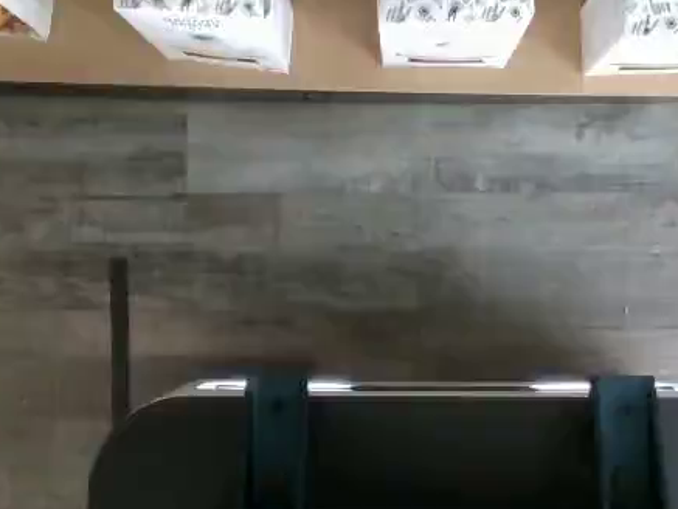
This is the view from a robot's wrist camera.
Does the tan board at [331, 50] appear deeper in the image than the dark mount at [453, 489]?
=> Yes.
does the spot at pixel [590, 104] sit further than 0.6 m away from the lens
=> Yes.
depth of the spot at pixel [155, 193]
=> About 0.997 m.
